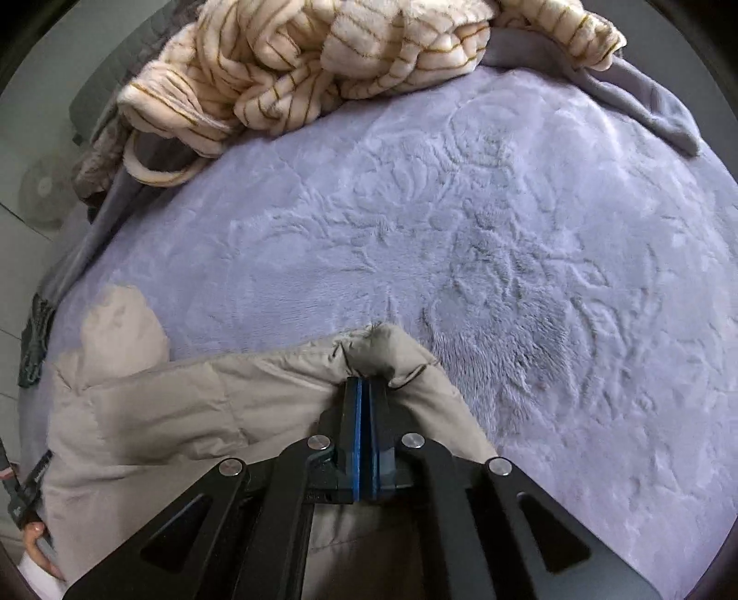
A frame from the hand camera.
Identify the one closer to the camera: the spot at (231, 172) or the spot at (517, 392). the spot at (517, 392)
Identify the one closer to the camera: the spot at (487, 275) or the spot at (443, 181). the spot at (487, 275)
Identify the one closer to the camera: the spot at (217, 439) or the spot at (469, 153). the spot at (217, 439)
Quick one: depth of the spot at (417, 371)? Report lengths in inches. approximately 4.0 in
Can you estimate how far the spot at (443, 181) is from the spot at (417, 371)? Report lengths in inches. approximately 4.6 in
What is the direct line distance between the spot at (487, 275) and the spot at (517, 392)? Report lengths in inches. approximately 2.3 in
